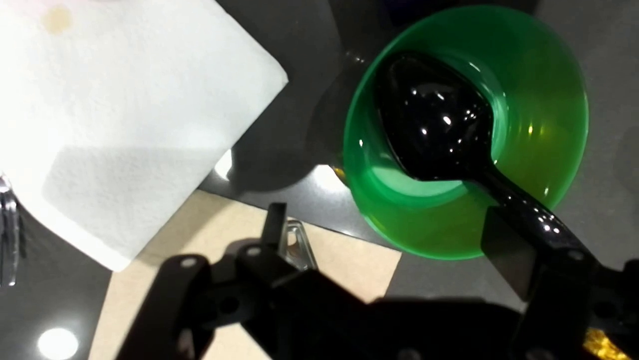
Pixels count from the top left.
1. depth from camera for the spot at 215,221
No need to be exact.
0.22 m.
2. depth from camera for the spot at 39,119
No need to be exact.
0.19 m.
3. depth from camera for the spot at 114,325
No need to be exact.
0.23 m.
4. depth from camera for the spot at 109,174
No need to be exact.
0.20 m.
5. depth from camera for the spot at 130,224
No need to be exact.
0.21 m.
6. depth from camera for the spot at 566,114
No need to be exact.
0.18 m.
